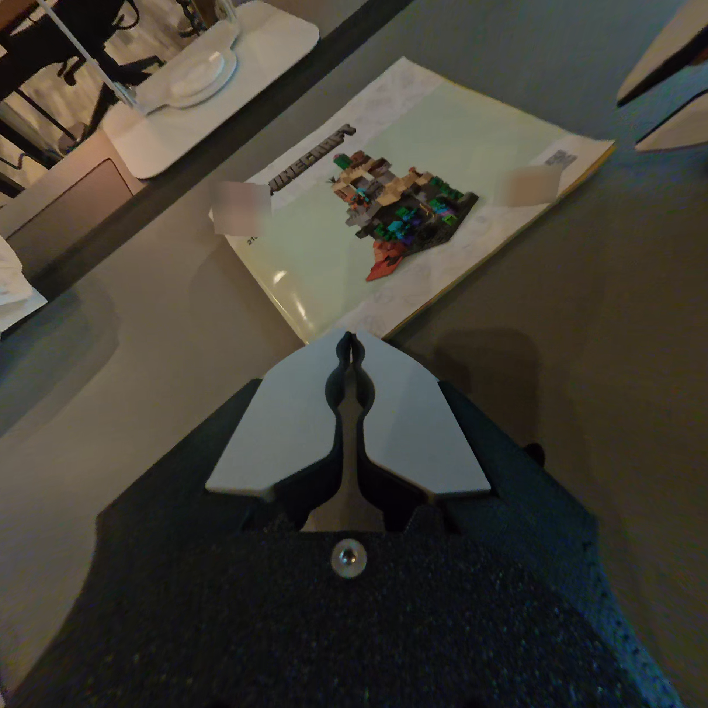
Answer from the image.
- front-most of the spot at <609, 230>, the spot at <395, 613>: the spot at <395, 613>
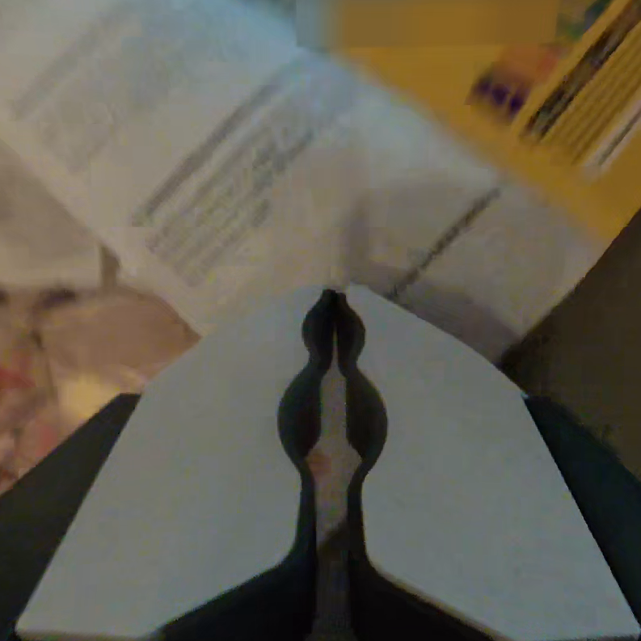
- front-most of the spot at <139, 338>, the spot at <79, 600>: the spot at <79, 600>
